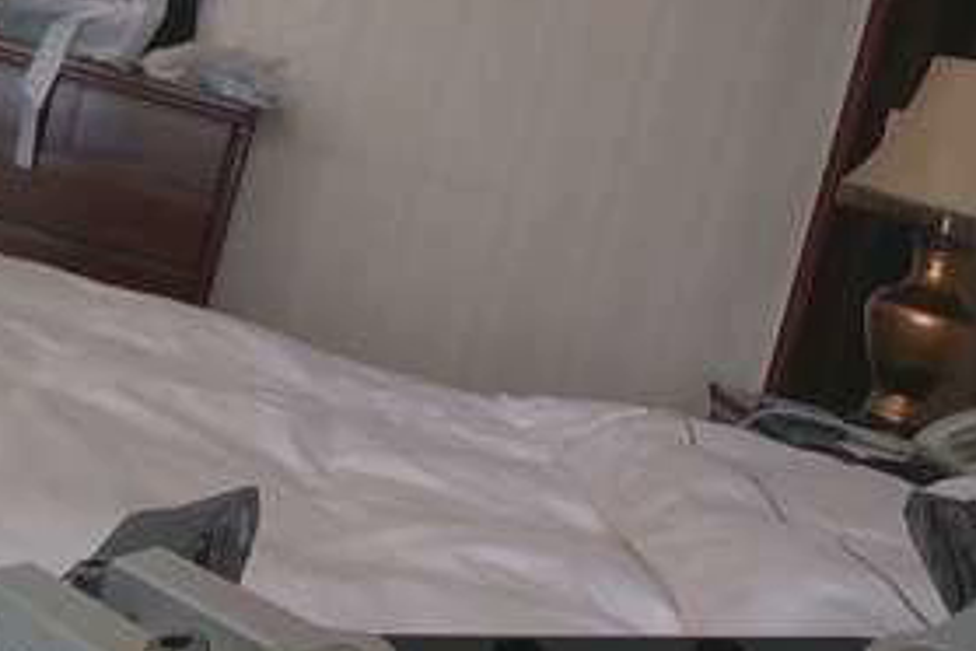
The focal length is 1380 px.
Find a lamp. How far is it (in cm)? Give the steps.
Position in the image: (960, 166)
Opposite edges: (936, 61), (960, 357)
Size in the image = √((960 − 936)² + (357 − 61)²) = 297 px
Physical size ≈ 57.5 cm
Depth = focal length × physical size ÷ size in the image = 1380 × 57.5 ÷ 297 = 267.2 cm
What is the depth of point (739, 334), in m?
4.000
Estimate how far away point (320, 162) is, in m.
3.793
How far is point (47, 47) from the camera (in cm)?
314.7
